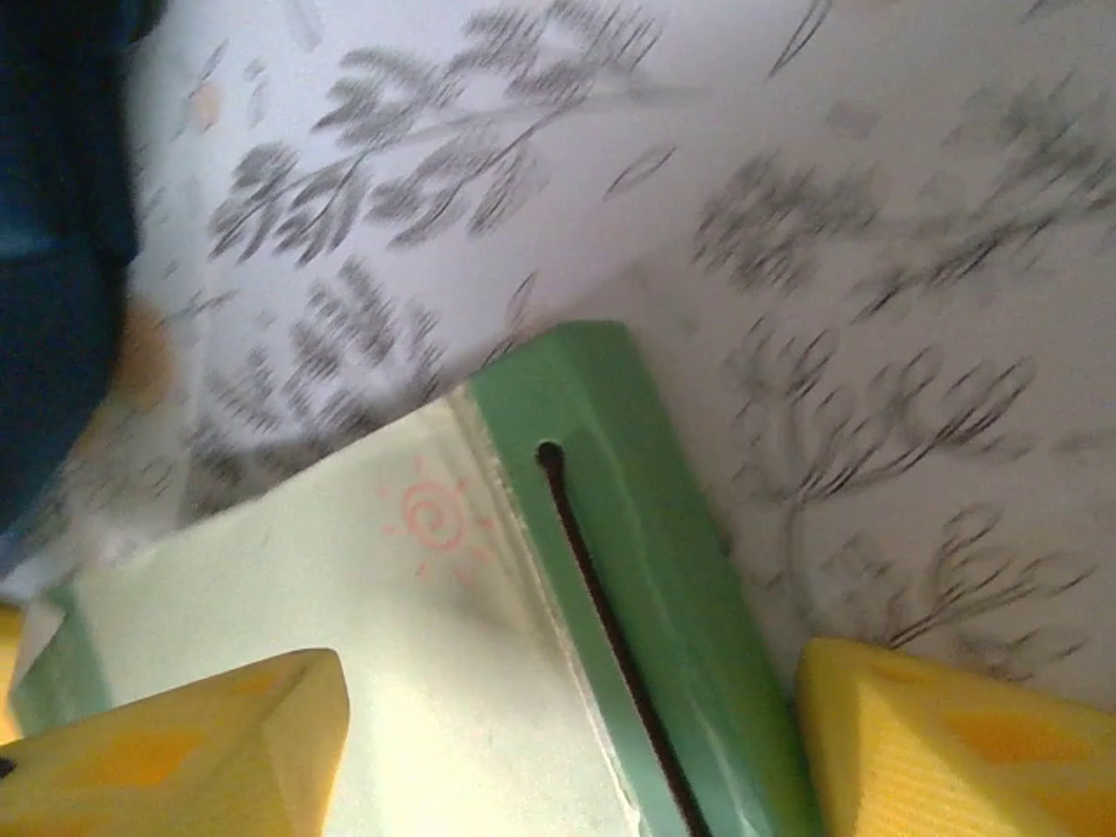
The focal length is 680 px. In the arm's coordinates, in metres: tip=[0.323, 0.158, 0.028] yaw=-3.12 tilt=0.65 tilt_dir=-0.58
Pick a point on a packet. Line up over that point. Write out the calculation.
Packet: pixel (436, 698)
Where the gripper would land: (571, 677)
Offset right in the image ≈ -0.028 m
Offset up in the image ≈ -0.011 m
Image right, in the arm's axes = (cos(yaw), sin(yaw)) = (cos(-3.12), sin(-3.12)) = (-1.000, -0.022)
Image up, in the arm's axes = (-sin(yaw), cos(yaw)) = (0.022, -1.000)
Move = offset right · image right + offset up · image up = -0.028 · (-1.000, -0.022) + (-0.011) · (0.022, -1.000) = (0.028, 0.012) m
New position = tip + move = (0.323, 0.158) + (0.028, 0.012) = (0.351, 0.170) m
Distance to move = √(0.028² + 0.012²) = 0.030 m
Lined up before the move (within 0.02 m)? 0.030 ≥ 0.02, so no
